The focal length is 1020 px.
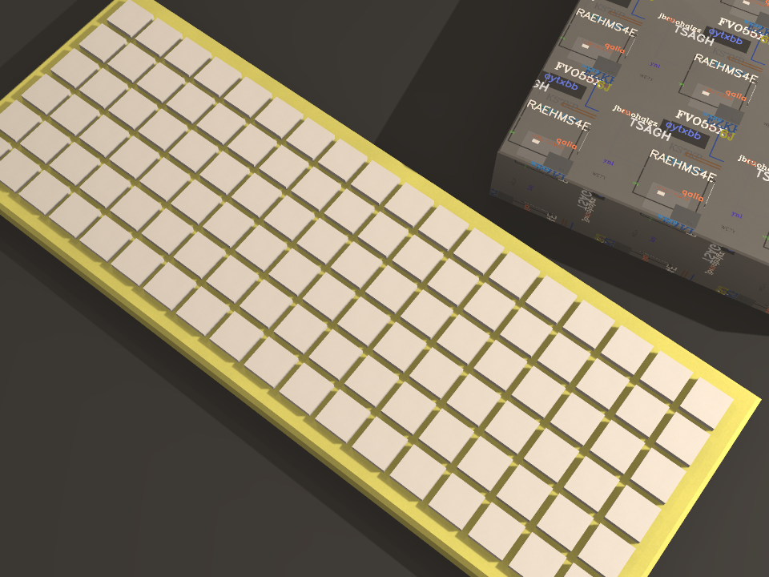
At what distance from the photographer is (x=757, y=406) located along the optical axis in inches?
17.12

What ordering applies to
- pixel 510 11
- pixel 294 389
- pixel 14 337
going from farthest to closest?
pixel 510 11 > pixel 14 337 > pixel 294 389

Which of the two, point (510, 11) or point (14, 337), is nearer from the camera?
point (14, 337)

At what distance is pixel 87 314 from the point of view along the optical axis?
0.45 meters

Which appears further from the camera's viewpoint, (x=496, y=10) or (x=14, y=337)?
(x=496, y=10)

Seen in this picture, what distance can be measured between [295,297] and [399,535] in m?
0.11

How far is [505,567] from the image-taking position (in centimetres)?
39.2

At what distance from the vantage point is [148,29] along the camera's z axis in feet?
1.63

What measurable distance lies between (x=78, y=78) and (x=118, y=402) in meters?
0.16

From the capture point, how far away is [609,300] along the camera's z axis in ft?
1.45

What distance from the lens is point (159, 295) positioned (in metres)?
0.44

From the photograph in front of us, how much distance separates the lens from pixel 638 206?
0.43 metres

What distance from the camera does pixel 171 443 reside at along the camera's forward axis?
427mm

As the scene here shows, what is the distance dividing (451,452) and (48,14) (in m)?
0.31

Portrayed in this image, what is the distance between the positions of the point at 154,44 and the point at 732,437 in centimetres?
31.8

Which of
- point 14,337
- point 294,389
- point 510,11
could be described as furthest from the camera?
point 510,11

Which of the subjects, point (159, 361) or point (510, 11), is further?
point (510, 11)

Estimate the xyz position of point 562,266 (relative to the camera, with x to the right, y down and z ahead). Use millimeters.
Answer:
(80, -10, 463)

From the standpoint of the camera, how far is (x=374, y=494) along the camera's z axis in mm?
405

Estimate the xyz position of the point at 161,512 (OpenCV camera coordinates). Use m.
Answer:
(-0.090, 0.091, 0.414)

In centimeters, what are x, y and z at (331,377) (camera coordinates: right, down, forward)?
(-2.2, 3.7, 42.4)

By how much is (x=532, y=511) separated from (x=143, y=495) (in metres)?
0.16

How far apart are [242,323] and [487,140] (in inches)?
5.95
